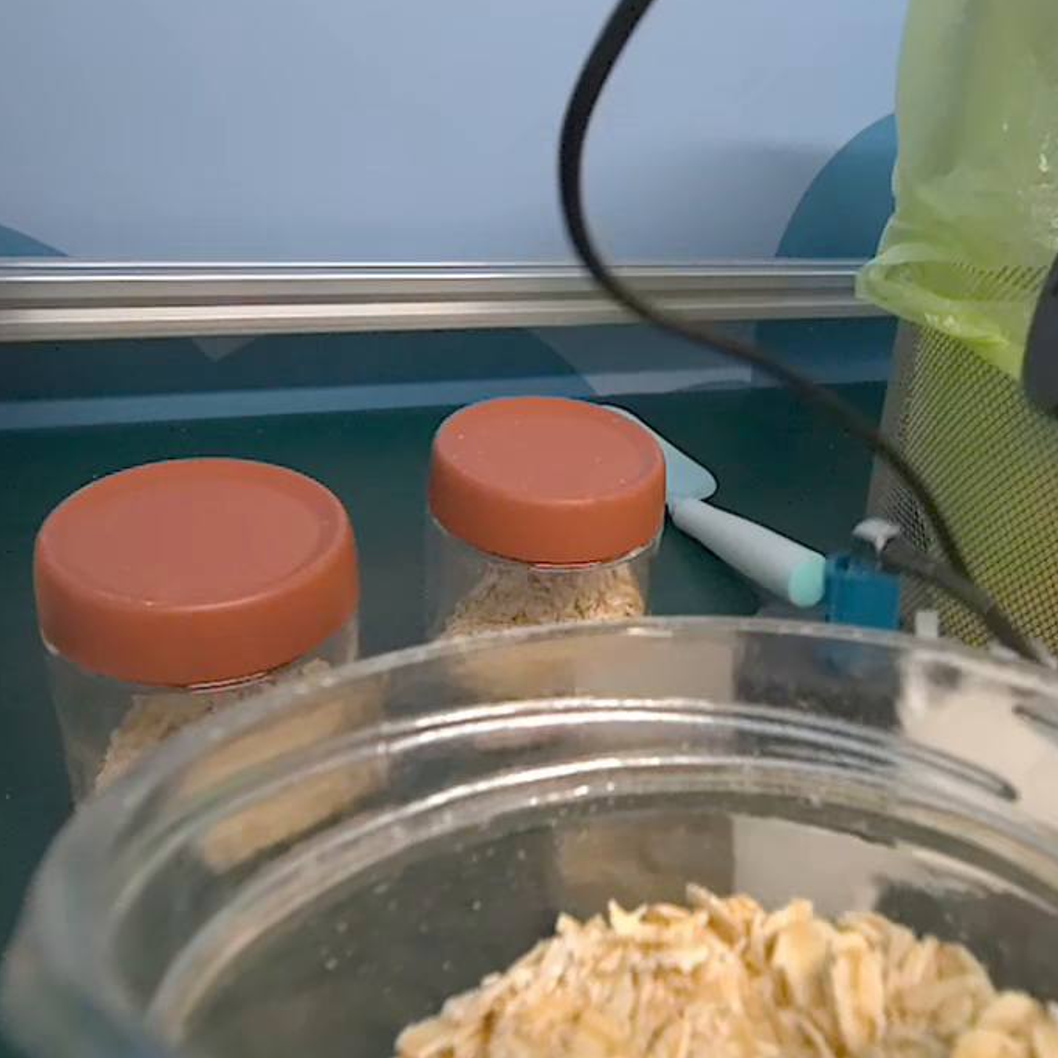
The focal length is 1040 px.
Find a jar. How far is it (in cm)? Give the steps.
Pixel: (549, 473)
Edges: (430, 517), (663, 517)
Size in pixels = 663 - 430 = 233 px
True size ≈ 7.1 cm
Depth = focal length · true size / size in pixels = 1040 · 7.1 / 233 = 31.7 cm
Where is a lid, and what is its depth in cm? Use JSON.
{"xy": [197, 563], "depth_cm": 25.3}
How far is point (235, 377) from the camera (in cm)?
56.0
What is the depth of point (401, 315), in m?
0.570
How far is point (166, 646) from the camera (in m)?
0.233
